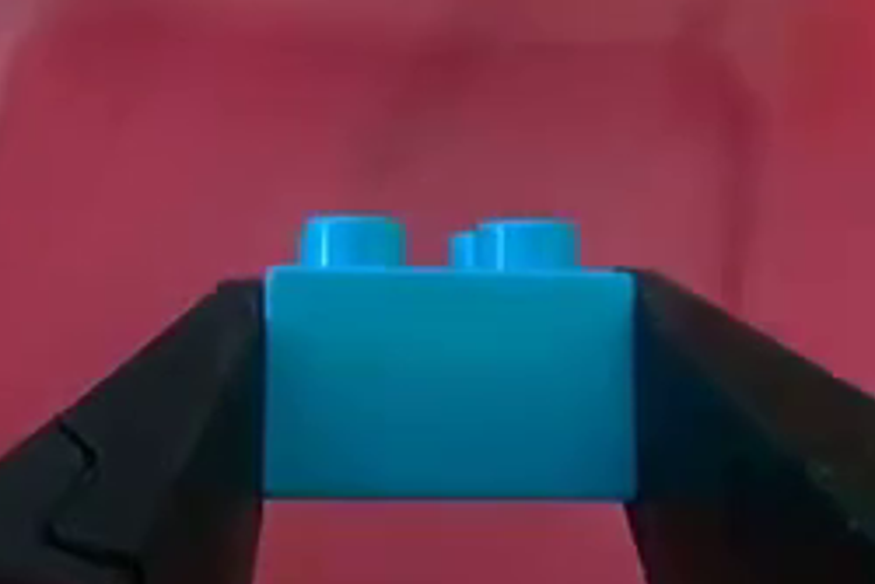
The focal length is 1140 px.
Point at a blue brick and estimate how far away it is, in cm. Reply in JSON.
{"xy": [449, 372], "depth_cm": 9.3}
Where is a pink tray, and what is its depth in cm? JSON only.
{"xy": [145, 40], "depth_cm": 25.4}
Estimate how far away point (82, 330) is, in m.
0.235
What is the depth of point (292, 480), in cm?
9.1
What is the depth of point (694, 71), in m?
0.235
